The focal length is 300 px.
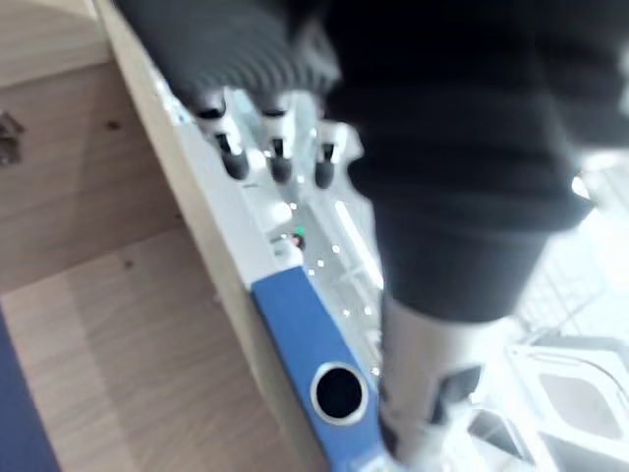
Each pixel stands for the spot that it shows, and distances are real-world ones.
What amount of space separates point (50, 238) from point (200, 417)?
315 mm

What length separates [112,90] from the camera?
20.5 cm

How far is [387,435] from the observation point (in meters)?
0.11

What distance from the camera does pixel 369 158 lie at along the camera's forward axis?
62mm

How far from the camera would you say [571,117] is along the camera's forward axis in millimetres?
49

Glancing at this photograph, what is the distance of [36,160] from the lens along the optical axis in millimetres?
226

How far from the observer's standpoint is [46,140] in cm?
21.5

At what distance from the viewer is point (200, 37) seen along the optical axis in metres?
0.06

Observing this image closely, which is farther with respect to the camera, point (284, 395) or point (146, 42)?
point (284, 395)

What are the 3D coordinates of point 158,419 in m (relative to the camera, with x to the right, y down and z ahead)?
(-0.240, 0.260, 0.434)

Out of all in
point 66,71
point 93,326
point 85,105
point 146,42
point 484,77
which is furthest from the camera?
point 93,326

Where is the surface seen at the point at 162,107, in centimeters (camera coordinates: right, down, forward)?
(-9.6, -8.1, 17.9)

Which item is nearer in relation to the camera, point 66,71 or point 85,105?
point 66,71

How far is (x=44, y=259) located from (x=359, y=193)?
47.8 cm

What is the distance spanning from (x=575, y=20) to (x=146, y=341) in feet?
1.80

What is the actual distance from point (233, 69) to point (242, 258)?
0.13m

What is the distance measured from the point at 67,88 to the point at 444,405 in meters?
0.27

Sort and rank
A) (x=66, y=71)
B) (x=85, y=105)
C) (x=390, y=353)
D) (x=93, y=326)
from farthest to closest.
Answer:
(x=93, y=326), (x=85, y=105), (x=66, y=71), (x=390, y=353)

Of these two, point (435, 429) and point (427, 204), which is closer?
point (427, 204)

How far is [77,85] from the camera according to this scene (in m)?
0.19

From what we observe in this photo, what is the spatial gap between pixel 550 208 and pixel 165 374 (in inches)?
20.73

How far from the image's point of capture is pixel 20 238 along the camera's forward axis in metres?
0.31

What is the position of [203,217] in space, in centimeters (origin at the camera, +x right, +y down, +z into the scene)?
(-6.9, -1.5, 17.3)
